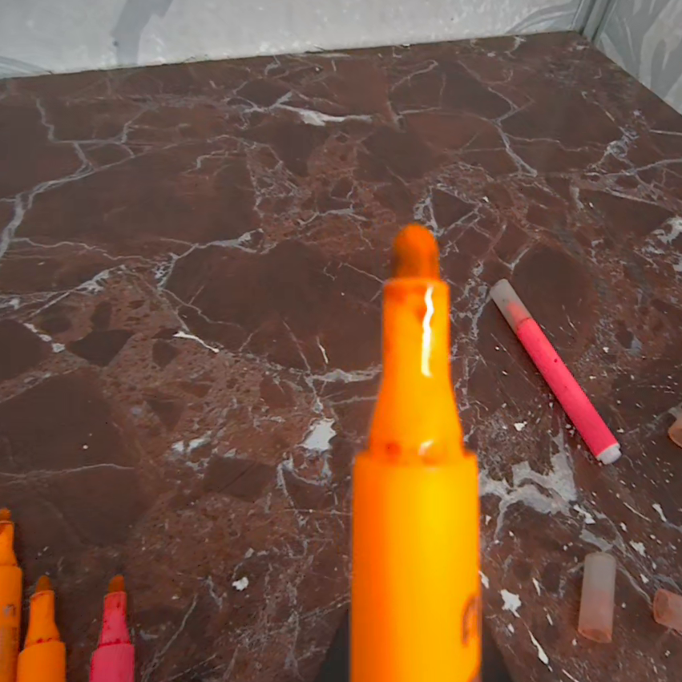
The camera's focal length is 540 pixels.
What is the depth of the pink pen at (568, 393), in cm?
33.7
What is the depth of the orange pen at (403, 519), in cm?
6.5
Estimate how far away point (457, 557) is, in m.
0.063
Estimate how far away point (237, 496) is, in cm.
26.5
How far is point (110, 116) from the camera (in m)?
0.416
